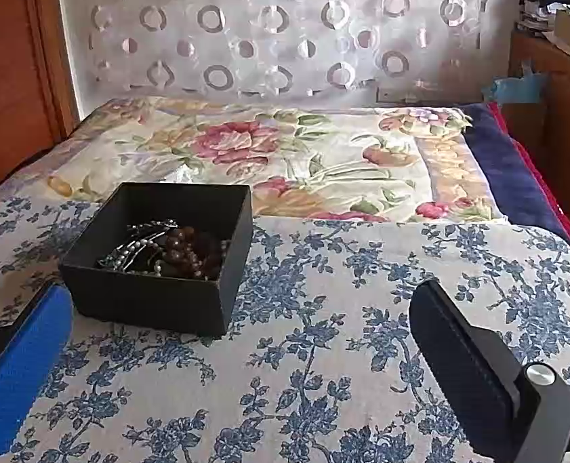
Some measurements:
What distance is pixel (564, 63) from the camera at? Answer in centimeters. Roughly is fine. Format: JSON
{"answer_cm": 139}
I want to know how far pixel (495, 33) is from pixel (564, 63). Answer in centimeters. Roughly is fine. Format: JSON
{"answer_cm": 56}
How much farther off is pixel (452, 195) than pixel (354, 236)? Answer in centimeters. Roughly is fine. Format: JSON
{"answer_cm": 58}
